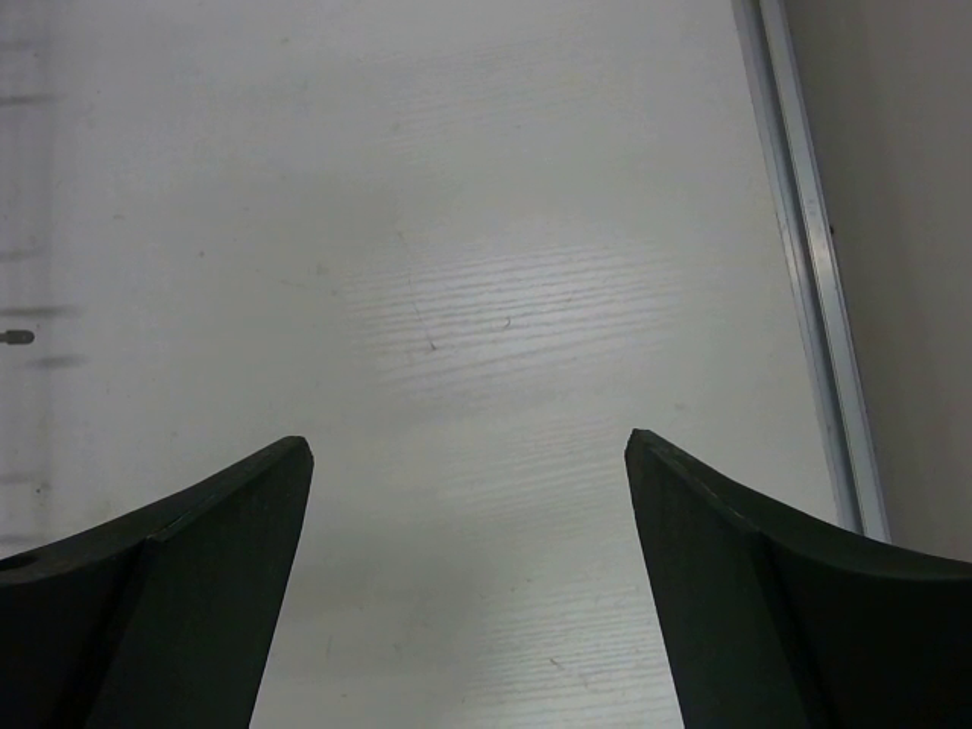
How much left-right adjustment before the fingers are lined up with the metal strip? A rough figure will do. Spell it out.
right sixteen centimetres
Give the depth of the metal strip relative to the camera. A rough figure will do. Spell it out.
thirty-two centimetres
